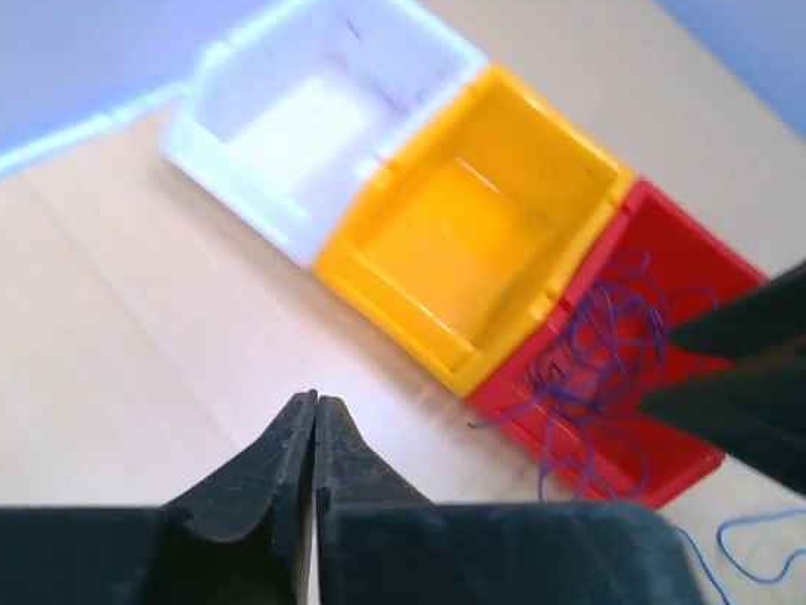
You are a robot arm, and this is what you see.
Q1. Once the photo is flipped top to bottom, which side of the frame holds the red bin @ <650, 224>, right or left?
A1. Right

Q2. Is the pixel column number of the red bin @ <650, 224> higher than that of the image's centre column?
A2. Yes

